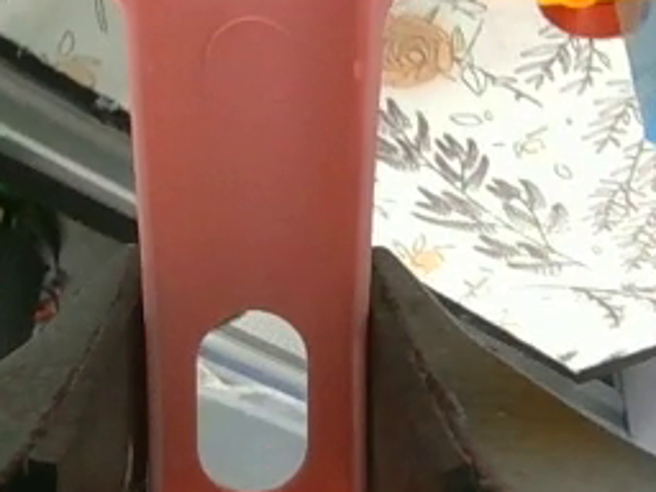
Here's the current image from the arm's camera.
depth at the point at (134, 485) ... 11.5 cm
measured depth of the point at (447, 377) ... 9.7 cm
the point at (552, 147) observed depth ... 32.4 cm
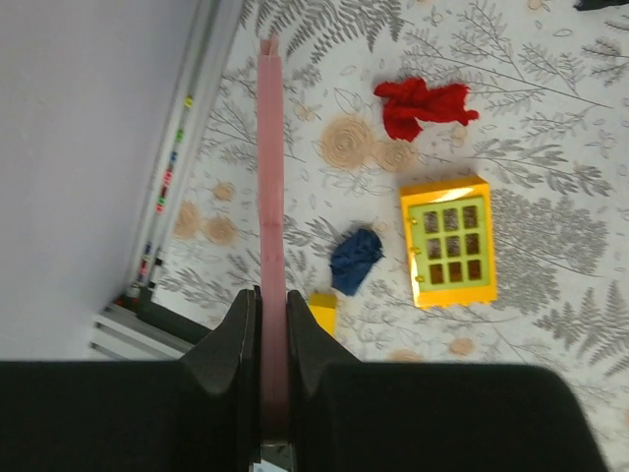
depth at the point at (568, 301) ... 37.5 cm
measured depth of the point at (483, 23) ... 31.9 cm
the point at (477, 206) observed depth ... 32.7 cm
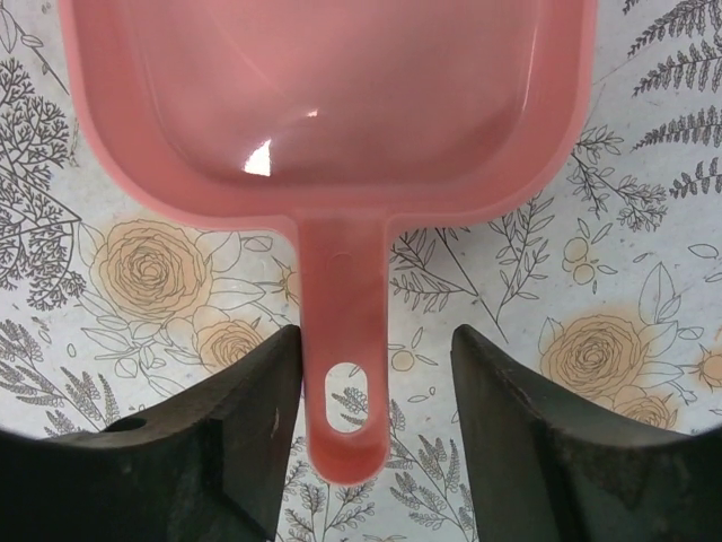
depth at the point at (313, 416) ... 14.6 cm
measured depth of the point at (255, 176) ... 16.3 cm
the point at (213, 98) observed depth ... 15.5 cm
